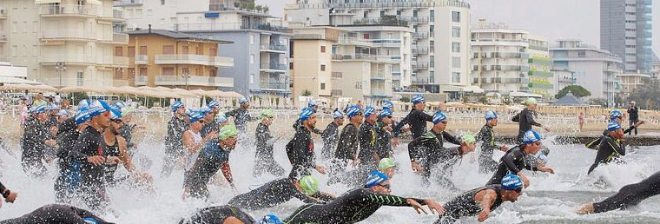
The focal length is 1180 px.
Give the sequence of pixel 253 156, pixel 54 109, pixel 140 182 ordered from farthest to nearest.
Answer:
pixel 253 156
pixel 54 109
pixel 140 182

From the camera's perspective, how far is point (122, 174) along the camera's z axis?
16.6 metres

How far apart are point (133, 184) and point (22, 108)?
1160 inches

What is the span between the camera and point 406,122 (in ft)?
76.3

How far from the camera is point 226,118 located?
23348 mm

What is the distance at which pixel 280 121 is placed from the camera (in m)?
66.0

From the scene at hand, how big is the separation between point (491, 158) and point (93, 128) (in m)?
10.9

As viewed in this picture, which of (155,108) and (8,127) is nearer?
(8,127)

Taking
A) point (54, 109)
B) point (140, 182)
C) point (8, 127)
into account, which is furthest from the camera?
point (8, 127)

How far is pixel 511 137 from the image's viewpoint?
51.5m

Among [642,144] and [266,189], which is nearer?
[266,189]

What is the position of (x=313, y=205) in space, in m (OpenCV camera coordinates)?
(-0.21, 1.14, 14.38)

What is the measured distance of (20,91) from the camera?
70.8m

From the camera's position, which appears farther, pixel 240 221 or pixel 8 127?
pixel 8 127

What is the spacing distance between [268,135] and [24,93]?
48849mm

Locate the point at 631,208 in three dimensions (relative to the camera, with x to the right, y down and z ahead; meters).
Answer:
(4.70, 1.51, 18.44)

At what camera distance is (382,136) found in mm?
21426

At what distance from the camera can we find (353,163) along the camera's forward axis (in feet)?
67.5

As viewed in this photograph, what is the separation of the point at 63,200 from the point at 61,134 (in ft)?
12.1

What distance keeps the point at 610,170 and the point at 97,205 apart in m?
11.7

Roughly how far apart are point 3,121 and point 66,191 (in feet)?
117

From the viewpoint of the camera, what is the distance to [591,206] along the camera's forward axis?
18.4m

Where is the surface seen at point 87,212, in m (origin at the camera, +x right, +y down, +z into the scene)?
(-2.67, 1.10, 13.00)
